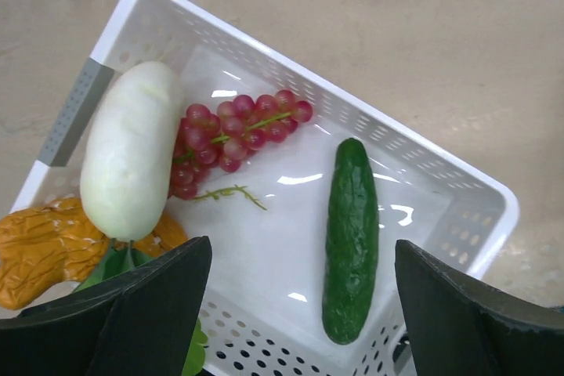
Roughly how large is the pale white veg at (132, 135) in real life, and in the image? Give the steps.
Real size ≈ 12.3 cm
Opposite edges: (115, 238), (145, 62)
Size in the image = √((145 − 115)² + (238 − 62)²) = 179 px
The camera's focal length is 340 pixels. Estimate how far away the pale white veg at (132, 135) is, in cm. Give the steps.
Distance from the camera = focal length × real size ÷ size in the image = 340 × 12.3 ÷ 179 = 23.4 cm
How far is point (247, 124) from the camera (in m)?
0.271
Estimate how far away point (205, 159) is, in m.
0.272
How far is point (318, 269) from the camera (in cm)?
30.7
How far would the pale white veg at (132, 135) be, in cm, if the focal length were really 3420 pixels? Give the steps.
Distance from the camera = focal length × real size ÷ size in the image = 3420 × 12.3 ÷ 179 = 235.0 cm
